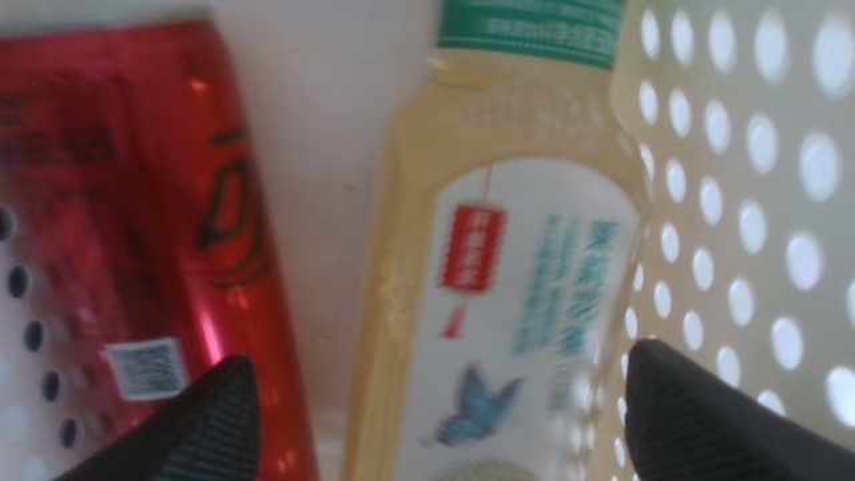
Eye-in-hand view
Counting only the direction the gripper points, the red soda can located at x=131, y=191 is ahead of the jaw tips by 5.6cm.
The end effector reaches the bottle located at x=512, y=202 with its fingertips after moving 1.7cm to the right, 2.7cm up and 4.2cm forward.
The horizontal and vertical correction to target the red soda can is 8.3cm to the left and 2.6cm up.
